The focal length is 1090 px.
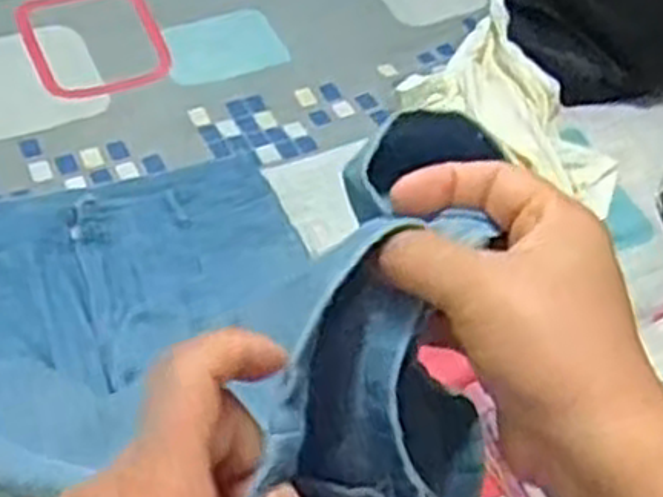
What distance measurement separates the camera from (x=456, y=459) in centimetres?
41.6

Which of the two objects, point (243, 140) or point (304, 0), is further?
point (304, 0)

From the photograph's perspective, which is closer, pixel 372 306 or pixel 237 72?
pixel 372 306

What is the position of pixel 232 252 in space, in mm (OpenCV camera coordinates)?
(-105, 4, 1169)

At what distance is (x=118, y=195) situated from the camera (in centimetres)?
126.2

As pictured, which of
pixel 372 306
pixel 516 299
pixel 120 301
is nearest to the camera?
pixel 516 299

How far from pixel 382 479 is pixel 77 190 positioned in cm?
94.0

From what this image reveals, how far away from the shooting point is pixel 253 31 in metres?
1.500

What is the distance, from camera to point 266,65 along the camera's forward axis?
1.462 metres

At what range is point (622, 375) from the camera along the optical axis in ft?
1.074

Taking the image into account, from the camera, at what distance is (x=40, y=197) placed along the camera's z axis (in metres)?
1.260

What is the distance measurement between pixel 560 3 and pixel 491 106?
0.182 metres

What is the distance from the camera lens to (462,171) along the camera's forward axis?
0.394m

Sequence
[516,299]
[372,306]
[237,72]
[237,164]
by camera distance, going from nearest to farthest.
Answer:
[516,299]
[372,306]
[237,164]
[237,72]

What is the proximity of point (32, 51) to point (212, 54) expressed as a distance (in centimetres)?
23.0

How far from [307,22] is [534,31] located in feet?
1.070

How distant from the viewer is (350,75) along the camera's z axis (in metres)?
1.448

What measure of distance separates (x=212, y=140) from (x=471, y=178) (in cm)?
97.3

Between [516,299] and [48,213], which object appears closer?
[516,299]

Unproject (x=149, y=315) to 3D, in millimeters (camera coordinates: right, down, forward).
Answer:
(-178, 65, 1087)

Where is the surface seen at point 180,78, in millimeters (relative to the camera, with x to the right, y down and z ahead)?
(-195, -220, 1414)

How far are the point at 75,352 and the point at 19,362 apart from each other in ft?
0.172

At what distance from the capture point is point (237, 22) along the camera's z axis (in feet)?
4.969
